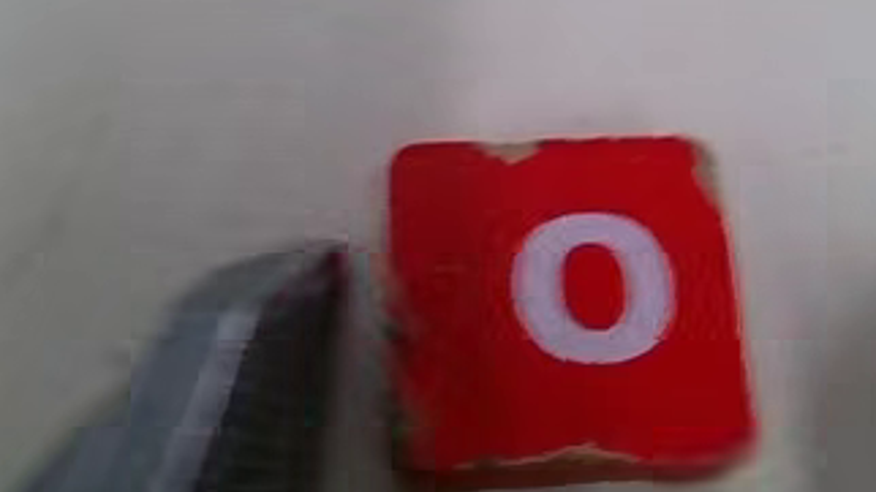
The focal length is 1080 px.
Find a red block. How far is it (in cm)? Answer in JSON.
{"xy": [561, 289], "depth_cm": 9.3}
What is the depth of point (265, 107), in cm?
11.3
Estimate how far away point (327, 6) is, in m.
0.118
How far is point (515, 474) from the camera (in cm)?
9.3
